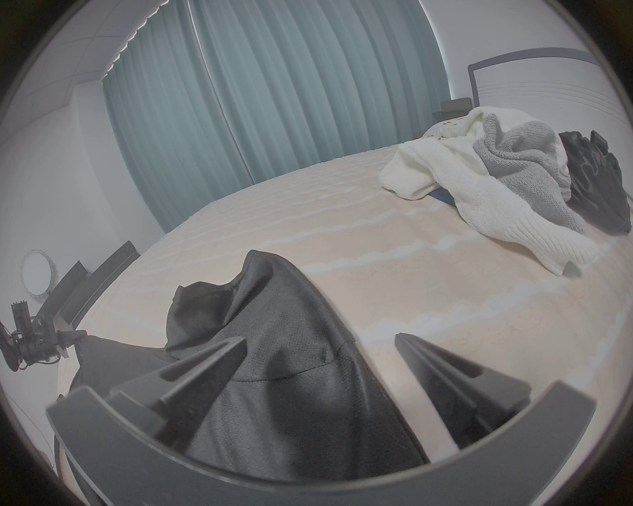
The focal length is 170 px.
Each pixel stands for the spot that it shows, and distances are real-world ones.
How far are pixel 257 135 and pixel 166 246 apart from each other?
110.9cm

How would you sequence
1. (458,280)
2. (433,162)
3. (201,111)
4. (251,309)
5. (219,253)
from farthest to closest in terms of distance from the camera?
(201,111), (219,253), (433,162), (251,309), (458,280)

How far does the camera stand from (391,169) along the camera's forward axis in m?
0.261

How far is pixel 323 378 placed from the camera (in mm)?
86

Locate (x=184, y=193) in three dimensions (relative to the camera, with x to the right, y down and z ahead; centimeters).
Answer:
(-147.0, -66.2, 156.2)

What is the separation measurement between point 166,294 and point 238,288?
0.202 m

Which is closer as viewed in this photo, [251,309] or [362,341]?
[362,341]

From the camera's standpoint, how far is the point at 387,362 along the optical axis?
85 millimetres

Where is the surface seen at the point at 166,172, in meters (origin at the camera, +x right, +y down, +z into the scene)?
(-1.631, -0.875, 1.391)

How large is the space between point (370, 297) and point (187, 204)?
224.1 cm

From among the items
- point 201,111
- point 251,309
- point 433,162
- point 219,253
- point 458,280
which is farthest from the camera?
point 201,111

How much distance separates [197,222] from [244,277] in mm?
751

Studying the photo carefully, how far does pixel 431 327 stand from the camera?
0.091 m

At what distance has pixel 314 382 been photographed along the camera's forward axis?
85 millimetres

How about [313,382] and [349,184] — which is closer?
[313,382]

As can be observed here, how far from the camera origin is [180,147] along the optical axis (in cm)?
123.5

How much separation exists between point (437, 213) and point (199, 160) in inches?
74.99

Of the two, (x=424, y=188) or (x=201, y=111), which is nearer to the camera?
(x=424, y=188)

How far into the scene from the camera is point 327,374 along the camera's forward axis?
8.7 centimetres

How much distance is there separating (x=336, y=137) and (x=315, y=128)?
177mm

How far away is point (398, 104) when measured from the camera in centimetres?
94.3

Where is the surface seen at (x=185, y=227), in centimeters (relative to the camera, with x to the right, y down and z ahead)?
(-69.6, -13.7, 76.9)

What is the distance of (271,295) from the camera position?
155 millimetres
